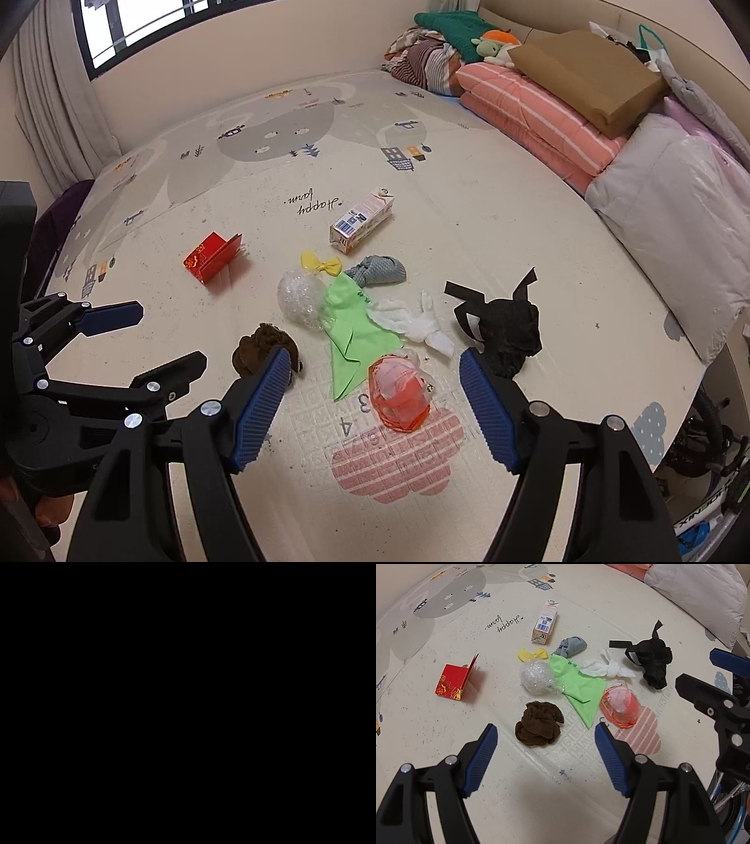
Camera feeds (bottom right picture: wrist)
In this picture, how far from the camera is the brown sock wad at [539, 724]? 26.4 cm
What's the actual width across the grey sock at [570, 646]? 4.4 cm
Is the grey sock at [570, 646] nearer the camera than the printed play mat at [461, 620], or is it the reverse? The grey sock
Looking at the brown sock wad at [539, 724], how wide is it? 7.1 cm
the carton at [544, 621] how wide 4.1 cm
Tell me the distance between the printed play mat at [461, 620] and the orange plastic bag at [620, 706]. 51.5 cm
